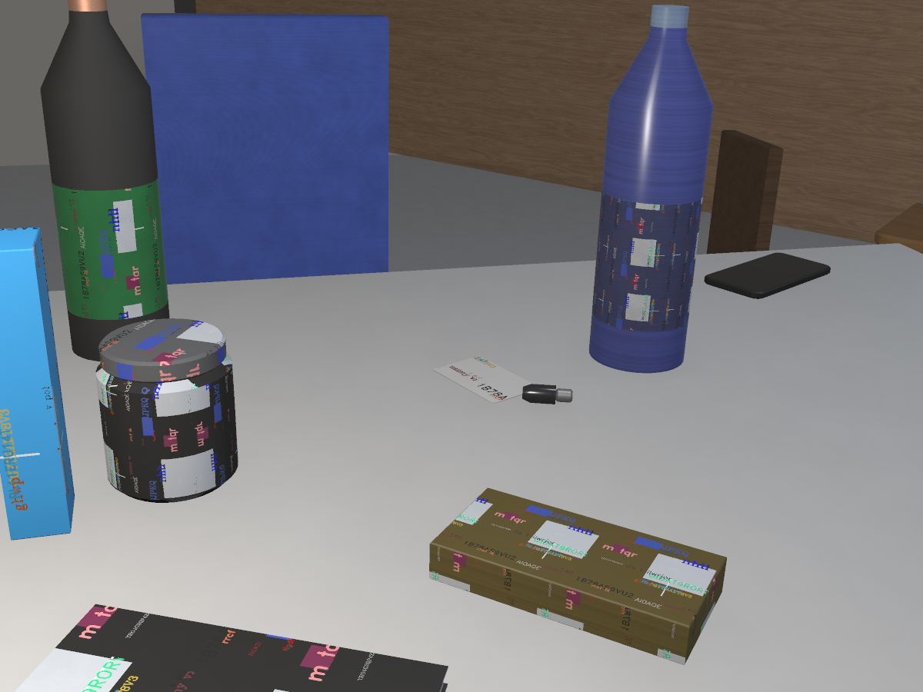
(1) Depth reading at the jar at <167, 409>? No need to be exact.
Solution: about 68 cm
(2) So which is further, the box at <31, 396> or the phone at <767, 275>?
Solution: the phone
(3) From where this photo was taken, how far away is the surface at <79, 357>? No need to be exact.
Solution: about 93 cm
(4) What's the 3D distance the surface at <606, 105> to the box at <31, 396>? No need to be exact.
Solution: about 420 cm
(5) Camera-to-surface at <719, 565> range? No need to be exact.
Solution: about 61 cm
(6) Checking: how far is the jar at <167, 409> from the phone at <767, 275>? No need to be exact.
Solution: about 75 cm
(7) What depth does the camera see the surface at <606, 105> at? No need to be exact.
Solution: about 459 cm
(8) depth check: the surface at <689, 541> beyond the surface at <618, 234>?
Solution: no
